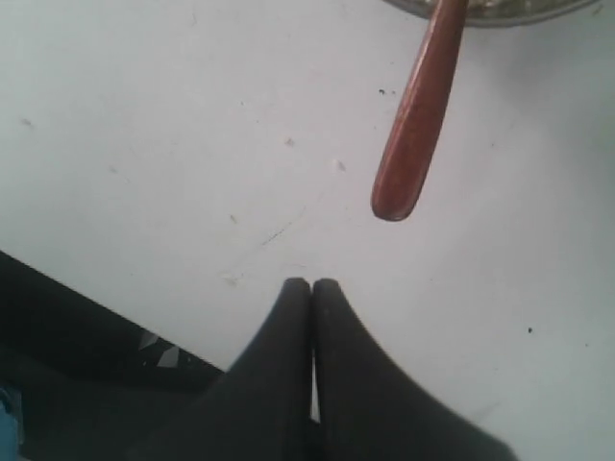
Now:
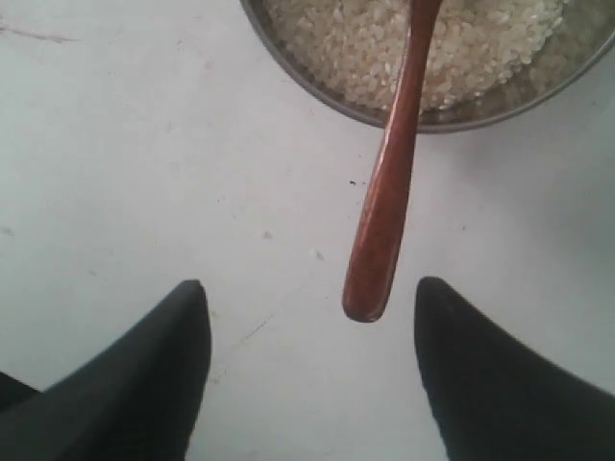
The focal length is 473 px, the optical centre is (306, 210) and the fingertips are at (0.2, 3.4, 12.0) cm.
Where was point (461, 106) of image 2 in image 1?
[509, 4]
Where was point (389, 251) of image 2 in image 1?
[424, 149]
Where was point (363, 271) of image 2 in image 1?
[396, 168]
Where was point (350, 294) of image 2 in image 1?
[380, 191]
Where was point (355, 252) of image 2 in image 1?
[388, 148]
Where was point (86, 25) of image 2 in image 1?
out of view
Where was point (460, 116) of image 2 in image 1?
[507, 13]
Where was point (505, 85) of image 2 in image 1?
out of view
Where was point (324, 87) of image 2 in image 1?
out of view
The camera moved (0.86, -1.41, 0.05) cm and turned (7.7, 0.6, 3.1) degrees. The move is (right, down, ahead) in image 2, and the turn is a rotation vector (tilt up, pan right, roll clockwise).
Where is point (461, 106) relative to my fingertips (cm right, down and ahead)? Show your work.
Same point in image 1: (509, 4)
Lens distortion: small
Without the rotation = (509, 4) rotated by (-7.7, -0.6, -3.1) degrees = (484, 67)
Shift in y = 67 − 106 = -39 px
Pixels from centre = 67 − 210 = -143 px
Depth = (focal length × move down − pixels from centre × move ahead) ÷ shift = (473 × (-1.41) − (-143) × 0.05) ÷ (-39) = (-666.93 − (-7.15)) ÷ (-39) = -659.78 ÷ (-39) = 16.9 cm
Right of the camera = (x − centre x) × depth ÷ focal length = (461 − 306) × 16.9 ÷ 473 = 5.5 cm
Down from the camera = (y − centre y) × depth ÷ focal length = (106 − 210) × 16.9 ÷ 473 = -3.7 cm
Offset = (right, down, depth) − fingertips = (5.5, -3.7, 16.9) − (0.2, 3.4, 12.0) = (5.3, -7.1, 4.9) cm
Between the fingers? no
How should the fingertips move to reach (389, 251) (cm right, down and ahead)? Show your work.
Same point in image 1: (424, 149)
Lens distortion: small
Without the rotation = (424, 149) rotated by (-7.7, -0.6, -3.1) degrees = (416, 207)
Shift in y = 207 − 251 = -44 px
Pixels from centre = 207 − 210 = -3 px
Depth = (focal length × move down − pixels from centre × move ahead) ÷ shift = (473 × (-1.41) − (-3) × 0.05) ÷ (-44) = (-666.93 − (-0.15)) ÷ (-44) = -666.78 ÷ (-44) = 15.2 cm
Right of the camera = (x − centre x) × depth ÷ focal length = (389 − 306) × 15.2 ÷ 473 = 2.7 cm
Down from the camera = (y − centre y) × depth ÷ focal length = (251 − 210) × 15.2 ÷ 473 = 1.3 cm
Offset = (right, down, depth) − fingertips = (2.7, 1.3, 15.2) − (0.2, 3.4, 12.0) = (2.5, -2.1, 3.2) cm
Between the fingers? no
